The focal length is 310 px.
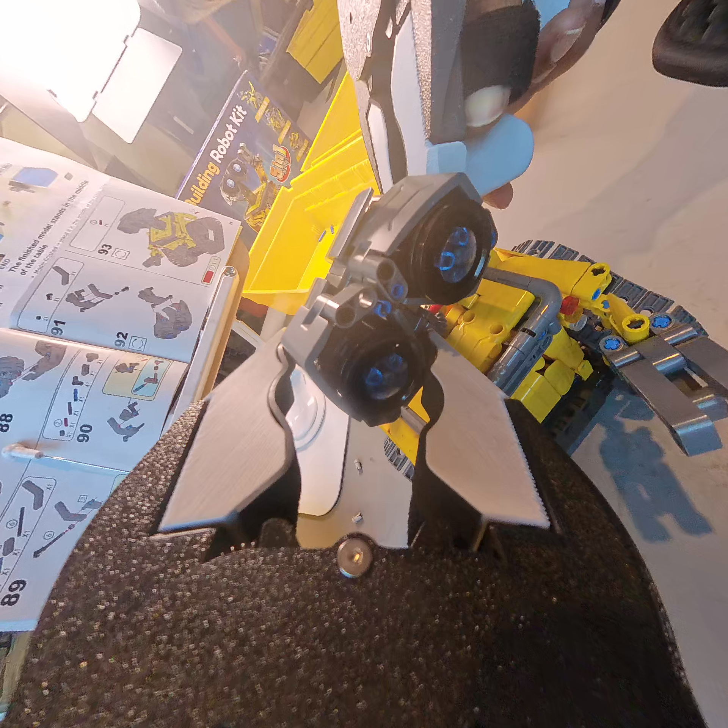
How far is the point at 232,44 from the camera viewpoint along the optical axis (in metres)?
0.520

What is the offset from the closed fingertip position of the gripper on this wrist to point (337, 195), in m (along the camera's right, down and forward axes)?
(-0.042, -0.252, 0.330)

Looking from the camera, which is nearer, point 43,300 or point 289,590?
point 289,590

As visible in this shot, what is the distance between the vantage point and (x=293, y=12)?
0.705 meters

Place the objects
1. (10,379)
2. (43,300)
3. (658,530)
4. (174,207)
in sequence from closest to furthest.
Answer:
(658,530) < (10,379) < (43,300) < (174,207)

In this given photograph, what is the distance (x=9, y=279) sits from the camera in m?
0.245

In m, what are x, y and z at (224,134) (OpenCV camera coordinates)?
(-0.237, -0.391, 0.520)

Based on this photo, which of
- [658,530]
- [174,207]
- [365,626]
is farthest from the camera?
[174,207]

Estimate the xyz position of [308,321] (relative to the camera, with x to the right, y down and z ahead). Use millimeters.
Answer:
(-18, -13, 96)

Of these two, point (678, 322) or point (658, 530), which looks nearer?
point (678, 322)

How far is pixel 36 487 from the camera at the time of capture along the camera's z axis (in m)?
0.205

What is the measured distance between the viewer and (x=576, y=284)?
0.128 metres

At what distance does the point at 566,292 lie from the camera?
132 millimetres

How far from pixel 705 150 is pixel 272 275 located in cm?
52.0

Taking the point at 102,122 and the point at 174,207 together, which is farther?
the point at 102,122

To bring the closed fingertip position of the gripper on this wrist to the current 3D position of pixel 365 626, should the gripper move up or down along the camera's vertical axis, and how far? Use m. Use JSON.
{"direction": "down", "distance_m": 0.052}

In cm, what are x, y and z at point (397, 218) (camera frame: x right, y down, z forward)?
(1.0, -4.2, 8.9)

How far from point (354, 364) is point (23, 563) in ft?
0.858

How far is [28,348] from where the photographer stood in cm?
22.5

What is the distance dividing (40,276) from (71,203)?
0.086 metres

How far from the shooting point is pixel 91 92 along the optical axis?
480mm

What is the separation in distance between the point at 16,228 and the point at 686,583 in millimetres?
515

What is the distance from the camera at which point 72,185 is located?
0.295 meters

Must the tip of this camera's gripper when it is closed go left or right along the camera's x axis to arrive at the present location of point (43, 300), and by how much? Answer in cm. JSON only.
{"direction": "left", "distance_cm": 25.8}

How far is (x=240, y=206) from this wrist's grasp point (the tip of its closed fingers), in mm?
545

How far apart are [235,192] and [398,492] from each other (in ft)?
1.877

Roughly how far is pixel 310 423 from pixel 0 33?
564 mm
